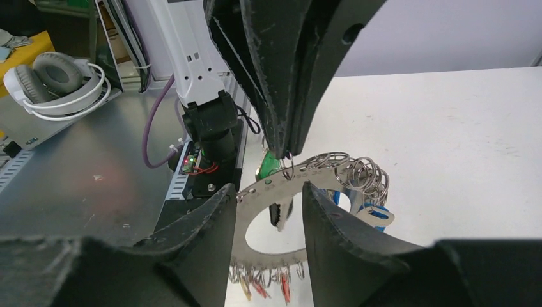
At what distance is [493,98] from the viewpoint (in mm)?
575

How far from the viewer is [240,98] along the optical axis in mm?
603

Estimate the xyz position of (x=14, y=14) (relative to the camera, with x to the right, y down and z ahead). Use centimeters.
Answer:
(-188.0, -103.4, 200.9)

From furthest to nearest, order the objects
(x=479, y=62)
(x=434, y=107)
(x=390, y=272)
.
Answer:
1. (x=479, y=62)
2. (x=434, y=107)
3. (x=390, y=272)

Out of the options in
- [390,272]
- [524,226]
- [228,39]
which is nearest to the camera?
[390,272]

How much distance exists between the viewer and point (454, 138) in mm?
508

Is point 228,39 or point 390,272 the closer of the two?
point 390,272

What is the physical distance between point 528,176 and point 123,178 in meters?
0.69

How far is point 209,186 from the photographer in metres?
0.47

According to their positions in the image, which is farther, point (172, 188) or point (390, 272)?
point (172, 188)

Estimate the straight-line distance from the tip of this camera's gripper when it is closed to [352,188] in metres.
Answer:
0.06

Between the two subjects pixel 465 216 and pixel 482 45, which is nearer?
pixel 465 216

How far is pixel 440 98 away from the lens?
0.59m

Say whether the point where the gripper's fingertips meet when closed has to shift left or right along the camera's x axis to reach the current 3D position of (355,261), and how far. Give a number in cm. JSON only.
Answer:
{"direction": "right", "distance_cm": 1.8}

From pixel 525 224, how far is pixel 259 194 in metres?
0.43

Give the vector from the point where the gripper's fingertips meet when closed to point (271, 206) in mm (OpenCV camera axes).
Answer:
(1, 16, 35)

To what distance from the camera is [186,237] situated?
0.08m

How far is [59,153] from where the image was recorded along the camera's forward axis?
22.77 inches

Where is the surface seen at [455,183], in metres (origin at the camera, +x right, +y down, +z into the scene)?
(0.297, 0.044, 0.442)

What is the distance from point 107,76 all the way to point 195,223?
2.477ft

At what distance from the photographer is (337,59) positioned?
0.11 m

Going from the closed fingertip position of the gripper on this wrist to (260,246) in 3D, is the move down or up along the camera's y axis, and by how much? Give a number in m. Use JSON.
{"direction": "down", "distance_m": 0.112}

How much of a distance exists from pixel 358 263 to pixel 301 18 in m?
0.07

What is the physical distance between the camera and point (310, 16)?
0.09 metres

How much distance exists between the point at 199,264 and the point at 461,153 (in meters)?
0.54

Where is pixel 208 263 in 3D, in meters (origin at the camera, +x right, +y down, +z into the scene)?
(-0.018, 0.031, 0.080)

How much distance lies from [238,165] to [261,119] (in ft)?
1.22
